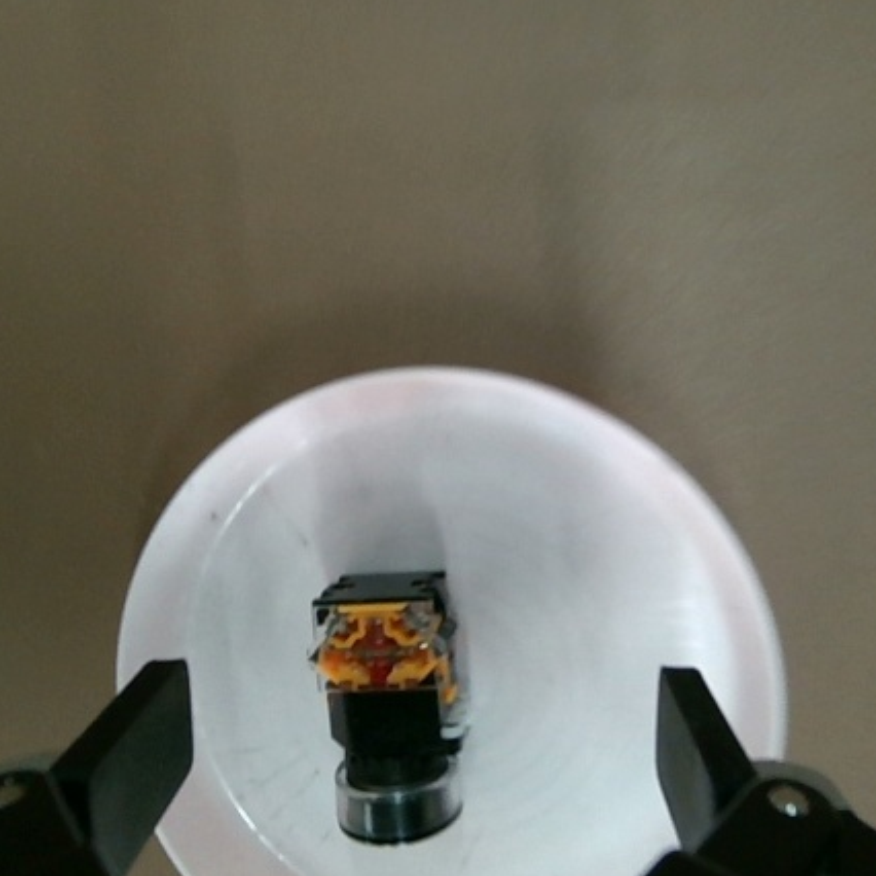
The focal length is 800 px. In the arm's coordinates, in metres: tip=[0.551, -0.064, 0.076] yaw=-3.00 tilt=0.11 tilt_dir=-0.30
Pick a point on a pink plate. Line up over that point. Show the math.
Pink plate: at (646, 517)
Where the gripper would land: (469, 581)
Gap right in the picture ≈ 0.051 m
Gap up in the picture ≈ 0.021 m
Picture right, in the arm's axes = (cos(yaw), sin(yaw)) = (cos(-3.00), sin(-3.00)) = (-0.990, -0.141)
Picture up, in the arm's axes = (-sin(yaw), cos(yaw)) = (0.141, -0.990)
Move = gap right · picture right + gap up · picture up = 0.051 · (-0.990, -0.141) + 0.021 · (0.141, -0.990) = (-0.048, -0.028) m
New position = tip + move = (0.551, -0.064) + (-0.048, -0.028) = (0.503, -0.092) m
Distance to move = √((-0.048)² + (-0.028)²) = 0.056 m
Lined up before the move (within 0.02 m)? 0.056 ≥ 0.02, so no
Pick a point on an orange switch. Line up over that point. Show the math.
Orange switch: at (387, 691)
Where the gripper would land: (469, 581)
Gap right in the picture ≈ -0.019 m
Gap up in the picture ≈ -0.022 m
Picture right, in the arm's axes = (cos(yaw), sin(yaw)) = (cos(-3.00), sin(-3.00)) = (-0.990, -0.141)
Picture up, in the arm's axes = (-sin(yaw), cos(yaw)) = (0.141, -0.990)
Move = gap right · picture right + gap up · picture up = -0.019 · (-0.990, -0.141) + (-0.022) · (0.141, -0.990) = (0.016, 0.024) m
New position = tip + move = (0.551, -0.064) + (0.016, 0.024) = (0.567, -0.040) m
Distance to move = √(0.016² + 0.024²) = 0.029 m
Lined up before the move (within 0.02 m)? 0.029 ≥ 0.02, so no
